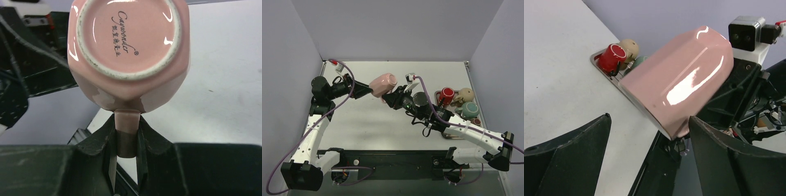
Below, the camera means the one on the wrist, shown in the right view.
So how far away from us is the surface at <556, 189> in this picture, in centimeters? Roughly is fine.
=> 7 cm
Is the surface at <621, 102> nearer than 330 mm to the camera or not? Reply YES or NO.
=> NO
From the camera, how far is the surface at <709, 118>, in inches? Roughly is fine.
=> 9 in
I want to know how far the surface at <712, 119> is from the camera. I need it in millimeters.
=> 227 mm
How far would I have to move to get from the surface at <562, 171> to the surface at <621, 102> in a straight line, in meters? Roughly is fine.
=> 0.56 m
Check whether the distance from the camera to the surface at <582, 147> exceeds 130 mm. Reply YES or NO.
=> NO
